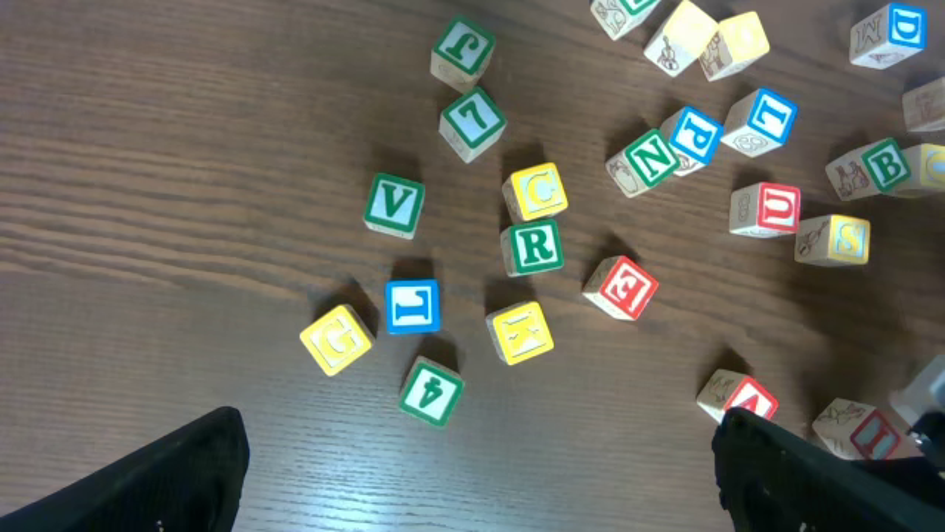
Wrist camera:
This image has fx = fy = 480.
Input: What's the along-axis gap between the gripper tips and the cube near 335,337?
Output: 155 millimetres
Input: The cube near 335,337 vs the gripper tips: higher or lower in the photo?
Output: Higher
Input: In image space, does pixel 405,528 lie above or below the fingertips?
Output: Below
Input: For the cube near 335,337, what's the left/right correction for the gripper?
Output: Left: 79 millimetres
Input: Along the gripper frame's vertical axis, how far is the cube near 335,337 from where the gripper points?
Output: Down: 83 millimetres
